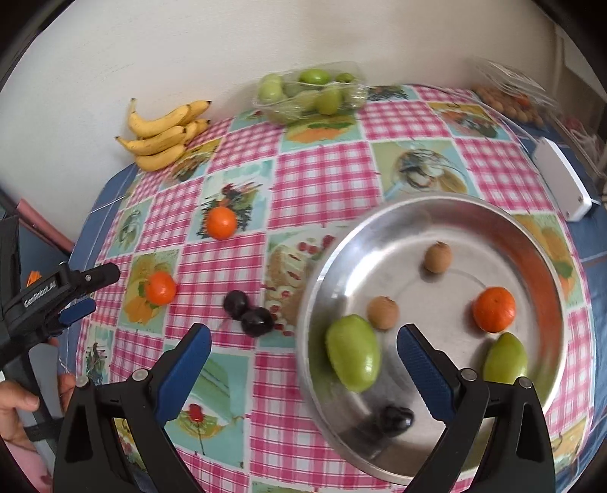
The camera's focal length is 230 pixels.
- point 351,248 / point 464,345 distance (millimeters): 126
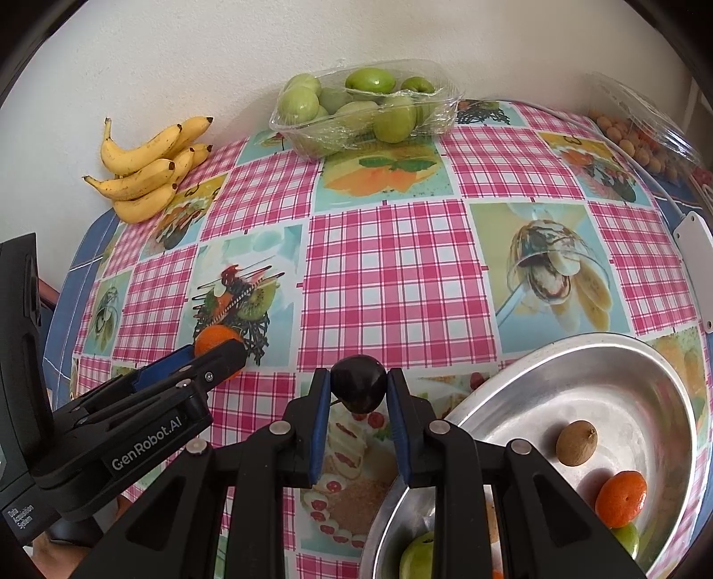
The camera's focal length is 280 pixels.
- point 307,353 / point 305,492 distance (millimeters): 90
